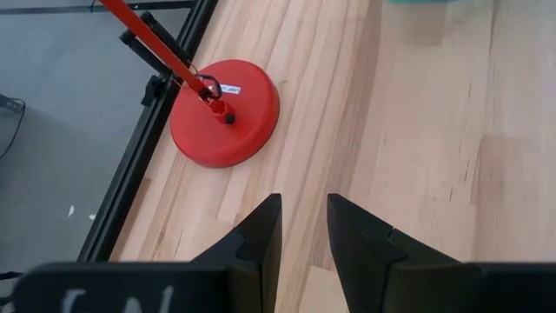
Distance of the spot at pixel (37, 209) from the lens?
=> approximately 1.69 metres
Tell me the distance from the viewpoint to the spot at pixel (6, 174).
=> approximately 1.90 metres
What's the range from the camera to the spot at pixel (63, 90)?
=> approximately 2.06 metres
As seen in the photo, which lies farther from the camera: the spot at pixel (283, 103) or the spot at pixel (226, 251)?
=> the spot at pixel (283, 103)
Which one is farther, camera-wise: the spot at pixel (4, 164) or the spot at pixel (341, 45)?
=> the spot at pixel (4, 164)
How far is the spot at pixel (341, 45) to the spot at pixel (37, 209)?
=> approximately 2.10 metres
distance from the spot at pixel (4, 164) to the spot at pixel (63, 90)?
=> approximately 0.64 metres
